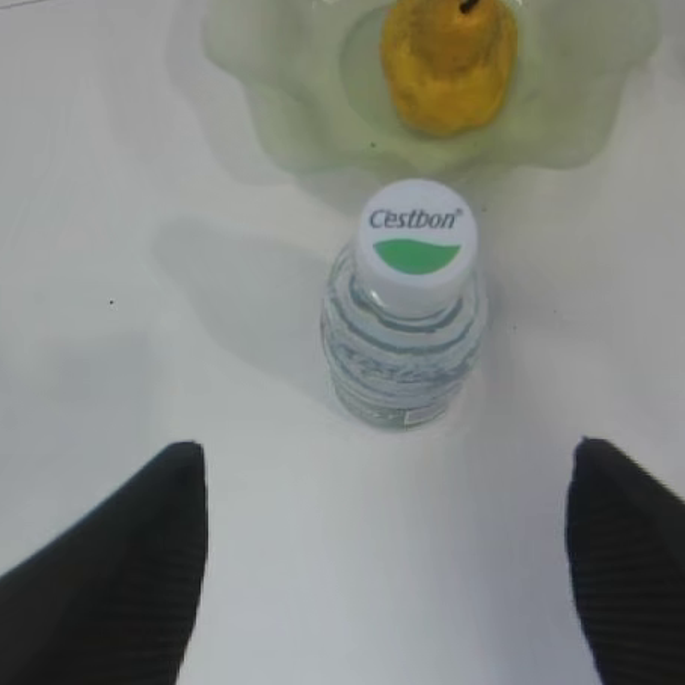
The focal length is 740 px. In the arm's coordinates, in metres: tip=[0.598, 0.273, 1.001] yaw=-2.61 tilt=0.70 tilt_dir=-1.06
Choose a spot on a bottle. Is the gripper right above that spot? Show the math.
Bottle: pixel (406, 320)
Spot straight below the gripper: (371, 532)
Error right in the picture ≈ 0.007 m
Error up in the picture ≈ 0.052 m
Picture right, in the arm's axes = (cos(yaw), sin(yaw)) = (cos(-2.61), sin(-2.61)) = (-0.862, -0.507)
Picture up, in the arm's axes = (-sin(yaw), cos(yaw)) = (0.507, -0.862)
Move = error right * picture right + error up * picture up = 0.007 * (-0.862, -0.507) + 0.052 * (0.507, -0.862) = (0.020, -0.048) m
Target = tip + move = (0.598, 0.273) + (0.020, -0.048) = (0.618, 0.225) m
Distance to move = sqrt(0.020^2 + (-0.048)^2) = 0.052 m
Lined up (within 0.02 m)? 0.052 >= 0.02, so no
